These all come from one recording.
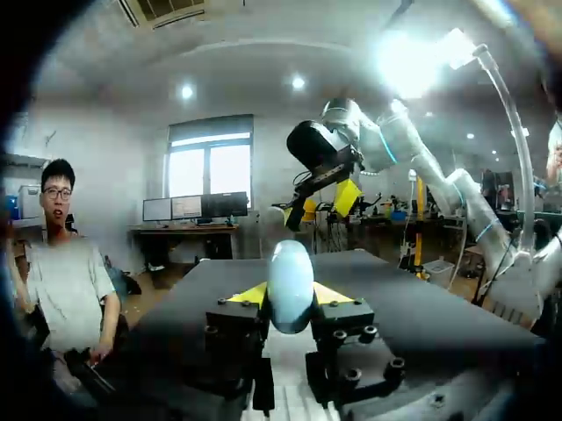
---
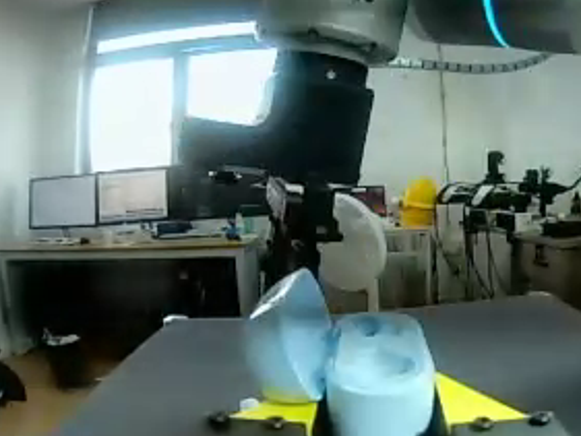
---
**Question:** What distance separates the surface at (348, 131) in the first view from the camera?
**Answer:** 31 cm

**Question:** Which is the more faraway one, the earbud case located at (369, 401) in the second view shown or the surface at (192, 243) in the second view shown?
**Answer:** the surface at (192, 243) in the second view shown

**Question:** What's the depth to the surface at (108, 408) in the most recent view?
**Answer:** 41 cm

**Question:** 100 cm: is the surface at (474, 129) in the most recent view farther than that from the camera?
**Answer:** yes

